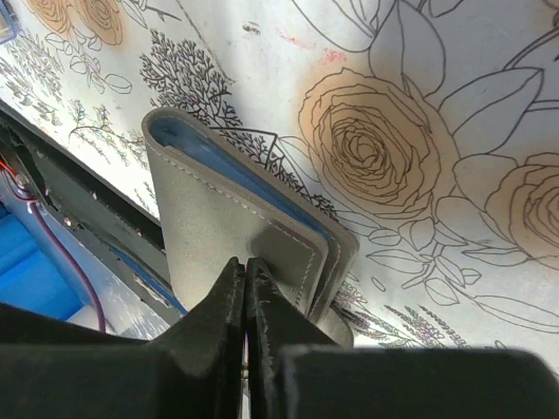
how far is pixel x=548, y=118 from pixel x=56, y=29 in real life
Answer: roughly 0.180 metres
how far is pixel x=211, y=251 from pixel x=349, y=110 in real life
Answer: roughly 0.086 metres
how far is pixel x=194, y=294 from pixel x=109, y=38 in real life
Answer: roughly 0.114 metres
